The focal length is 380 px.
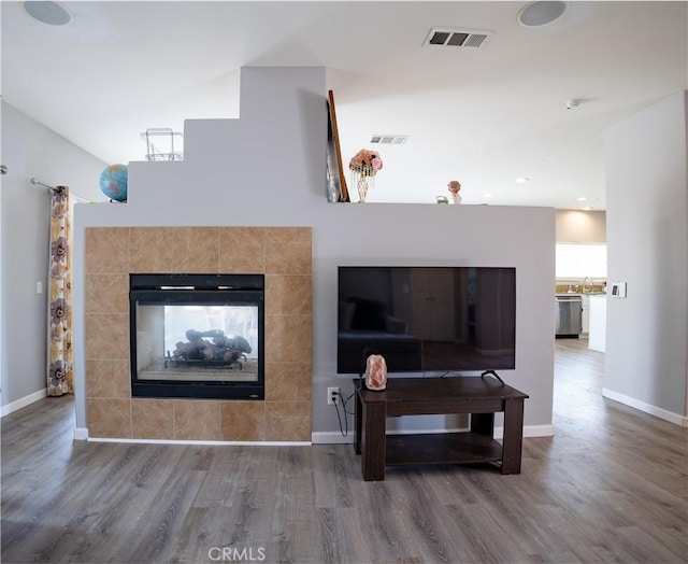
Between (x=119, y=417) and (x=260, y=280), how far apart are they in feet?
4.72

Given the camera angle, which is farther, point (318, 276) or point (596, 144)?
point (596, 144)

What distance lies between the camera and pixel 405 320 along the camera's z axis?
8.52 feet

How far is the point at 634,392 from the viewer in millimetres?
3578

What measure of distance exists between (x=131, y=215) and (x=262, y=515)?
219 centimetres

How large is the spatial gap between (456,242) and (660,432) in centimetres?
225

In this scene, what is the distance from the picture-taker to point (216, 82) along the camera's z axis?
3.01 meters

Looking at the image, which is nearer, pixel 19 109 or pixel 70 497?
pixel 70 497

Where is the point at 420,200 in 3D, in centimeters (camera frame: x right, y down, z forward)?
(150, -159, 744)

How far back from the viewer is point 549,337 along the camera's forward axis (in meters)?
2.92

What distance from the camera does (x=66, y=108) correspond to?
11.3ft

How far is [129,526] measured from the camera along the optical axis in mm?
1859

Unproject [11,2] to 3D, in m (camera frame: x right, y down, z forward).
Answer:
(-1.88, -1.58, 2.15)

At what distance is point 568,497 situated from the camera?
6.97ft

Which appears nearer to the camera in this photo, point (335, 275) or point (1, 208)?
point (335, 275)

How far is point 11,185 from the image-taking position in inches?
135

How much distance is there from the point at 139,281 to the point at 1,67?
73.6 inches

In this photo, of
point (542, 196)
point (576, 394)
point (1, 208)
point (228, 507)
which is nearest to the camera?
point (228, 507)

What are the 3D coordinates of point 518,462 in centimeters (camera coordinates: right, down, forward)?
(110, 113, 238)

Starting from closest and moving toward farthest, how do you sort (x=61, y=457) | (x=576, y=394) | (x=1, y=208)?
(x=61, y=457), (x=1, y=208), (x=576, y=394)

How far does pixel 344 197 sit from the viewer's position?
2889 mm

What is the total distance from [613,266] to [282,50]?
365cm

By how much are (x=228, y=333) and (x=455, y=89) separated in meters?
2.65
